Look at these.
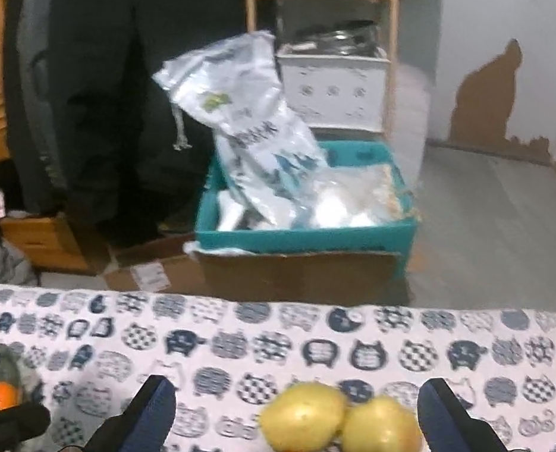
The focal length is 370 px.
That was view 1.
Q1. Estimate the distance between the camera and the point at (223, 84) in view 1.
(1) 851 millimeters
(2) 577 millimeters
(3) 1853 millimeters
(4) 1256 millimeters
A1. (2)

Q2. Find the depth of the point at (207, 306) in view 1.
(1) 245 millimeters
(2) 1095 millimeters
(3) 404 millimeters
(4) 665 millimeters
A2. (3)

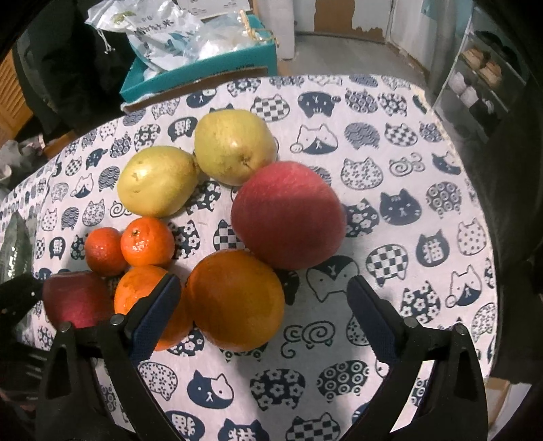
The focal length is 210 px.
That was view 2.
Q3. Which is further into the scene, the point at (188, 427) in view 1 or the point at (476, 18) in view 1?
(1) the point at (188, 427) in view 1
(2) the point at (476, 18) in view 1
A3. (2)

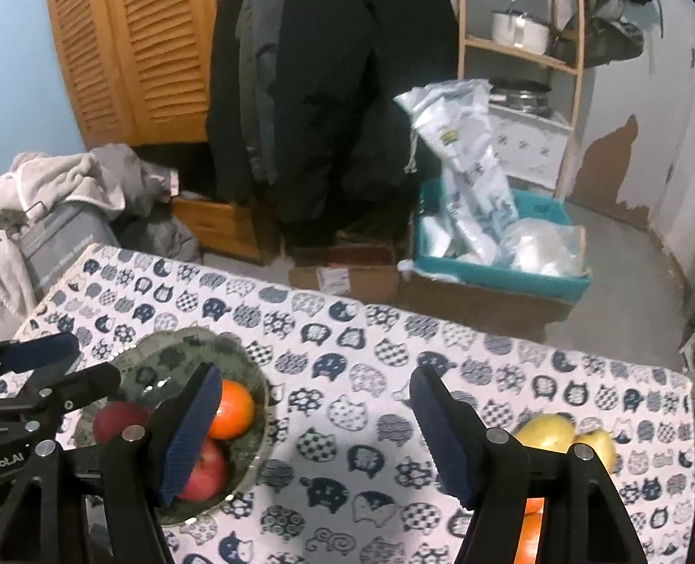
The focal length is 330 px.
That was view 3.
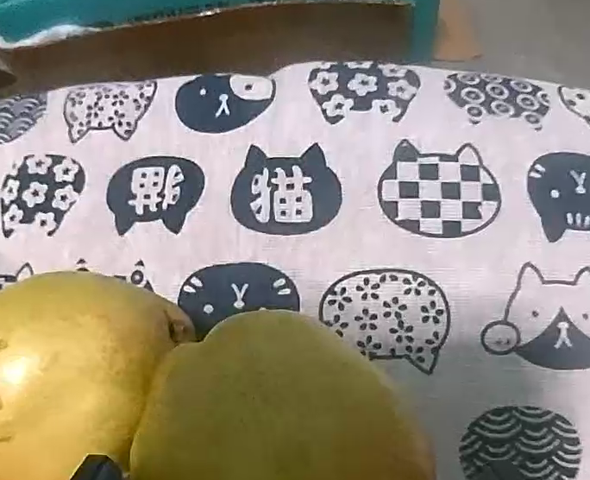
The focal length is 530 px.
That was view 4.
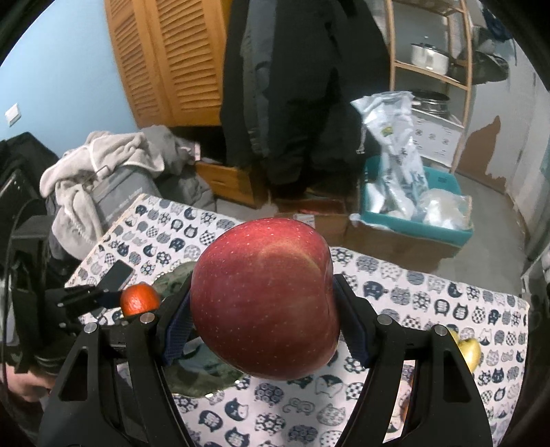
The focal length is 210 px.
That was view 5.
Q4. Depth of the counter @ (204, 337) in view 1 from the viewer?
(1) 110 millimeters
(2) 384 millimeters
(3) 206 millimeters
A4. (2)

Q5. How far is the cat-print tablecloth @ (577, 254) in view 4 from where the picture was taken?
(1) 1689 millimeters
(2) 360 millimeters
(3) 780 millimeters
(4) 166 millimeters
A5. (4)

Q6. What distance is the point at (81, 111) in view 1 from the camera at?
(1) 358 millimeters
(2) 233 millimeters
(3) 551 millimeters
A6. (3)

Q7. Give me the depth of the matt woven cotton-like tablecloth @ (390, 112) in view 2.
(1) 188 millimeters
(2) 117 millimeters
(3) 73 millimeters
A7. (1)

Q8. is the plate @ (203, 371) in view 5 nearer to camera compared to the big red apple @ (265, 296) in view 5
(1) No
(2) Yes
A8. (1)

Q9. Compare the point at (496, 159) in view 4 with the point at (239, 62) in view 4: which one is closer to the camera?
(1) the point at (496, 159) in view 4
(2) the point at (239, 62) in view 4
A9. (1)

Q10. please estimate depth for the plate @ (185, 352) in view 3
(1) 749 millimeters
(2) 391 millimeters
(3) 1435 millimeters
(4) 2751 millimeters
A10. (2)

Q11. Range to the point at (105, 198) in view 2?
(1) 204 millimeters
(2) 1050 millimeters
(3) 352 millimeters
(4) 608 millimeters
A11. (1)

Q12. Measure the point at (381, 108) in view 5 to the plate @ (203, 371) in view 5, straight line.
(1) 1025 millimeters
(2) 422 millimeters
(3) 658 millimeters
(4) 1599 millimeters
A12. (3)

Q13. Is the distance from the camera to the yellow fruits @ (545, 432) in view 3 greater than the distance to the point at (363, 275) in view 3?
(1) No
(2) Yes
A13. (1)

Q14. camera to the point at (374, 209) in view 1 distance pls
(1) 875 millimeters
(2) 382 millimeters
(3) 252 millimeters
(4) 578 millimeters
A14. (4)

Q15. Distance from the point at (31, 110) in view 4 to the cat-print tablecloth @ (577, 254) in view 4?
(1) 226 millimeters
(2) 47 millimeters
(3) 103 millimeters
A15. (1)

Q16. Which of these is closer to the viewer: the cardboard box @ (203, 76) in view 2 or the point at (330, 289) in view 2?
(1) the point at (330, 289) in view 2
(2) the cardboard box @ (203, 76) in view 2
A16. (1)

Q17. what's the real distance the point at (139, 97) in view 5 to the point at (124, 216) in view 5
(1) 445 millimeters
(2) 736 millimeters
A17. (2)

